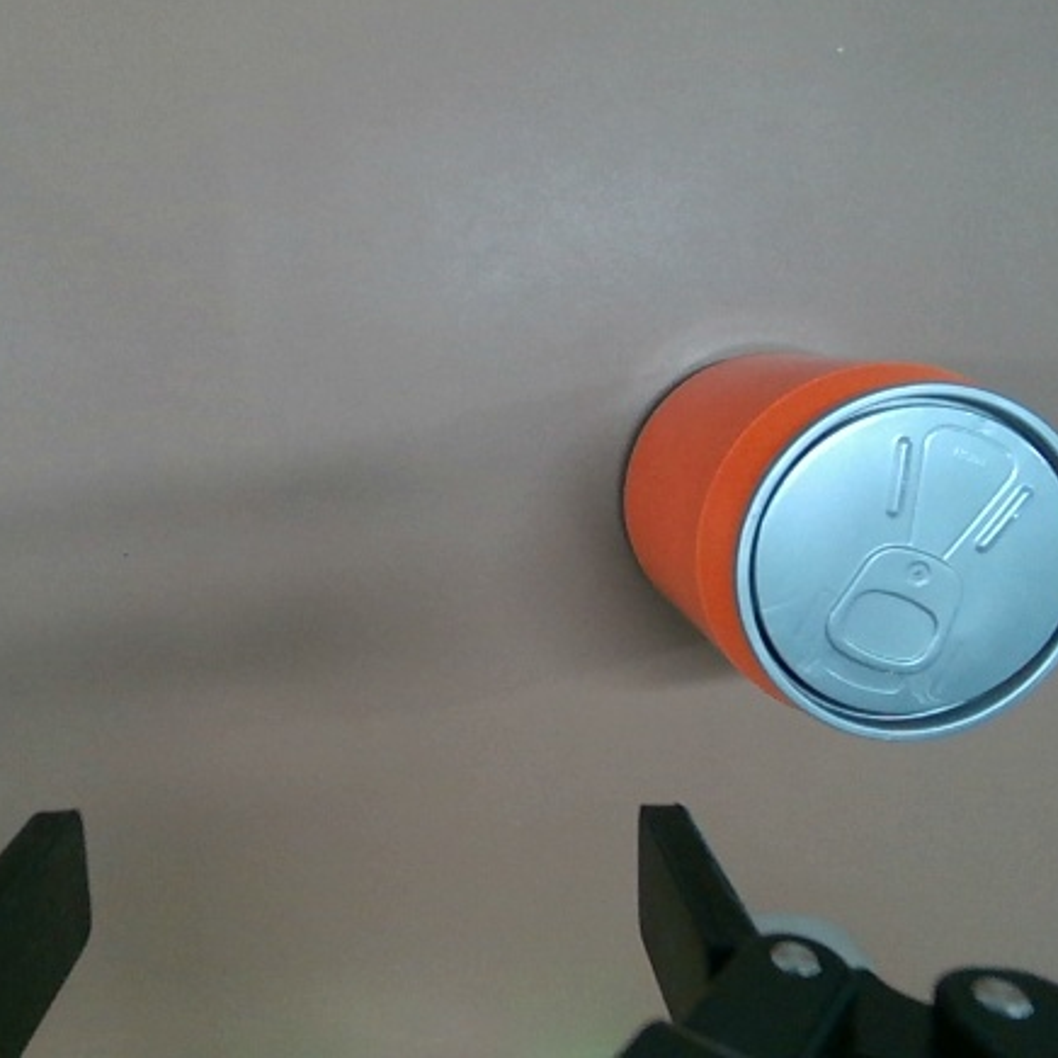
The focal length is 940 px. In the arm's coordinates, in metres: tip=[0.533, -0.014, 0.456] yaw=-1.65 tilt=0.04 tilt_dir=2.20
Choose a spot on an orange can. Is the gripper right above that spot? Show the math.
Orange can: at (855, 547)
Spot straight below the gripper: (421, 473)
Offset right in the picture ≈ 0.198 m
Offset up in the picture ≈ -0.008 m
Picture right, in the arm's axes = (cos(yaw), sin(yaw)) = (cos(-1.65), sin(-1.65)) = (-0.079, -0.997)
Picture up, in the arm's axes = (-sin(yaw), cos(yaw)) = (0.997, -0.079)
Move = offset right × picture right + offset up × picture up = 0.198 × (-0.079, -0.997) + (-0.008) × (0.997, -0.079) = (-0.024, -0.197) m
New position = tip + move = (0.533, -0.014) + (-0.024, -0.197) = (0.509, -0.211) m
Distance to move = √((-0.024)² + (-0.197)²) = 0.198 m
Lined up (within 0.02 m)? 0.198 ≥ 0.02, so no
